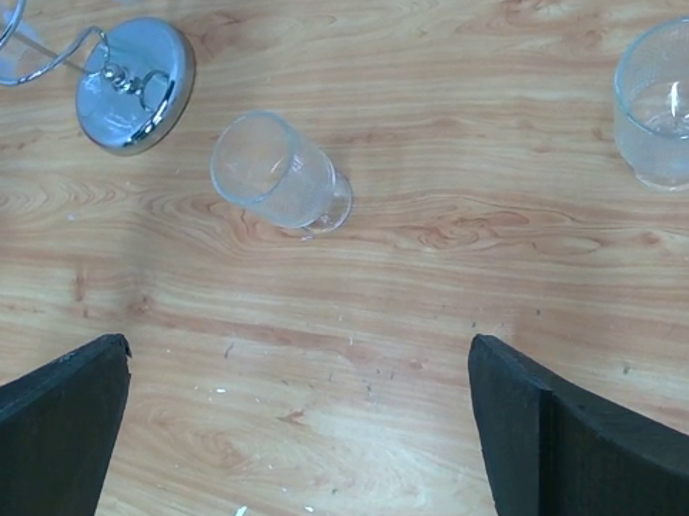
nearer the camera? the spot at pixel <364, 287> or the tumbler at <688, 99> the tumbler at <688, 99>
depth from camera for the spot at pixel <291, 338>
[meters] around 0.509 m
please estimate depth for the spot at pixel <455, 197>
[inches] around 18.7 in
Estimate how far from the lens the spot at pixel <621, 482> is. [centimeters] around 7.6 cm
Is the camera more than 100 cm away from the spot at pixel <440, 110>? no
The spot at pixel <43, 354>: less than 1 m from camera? yes
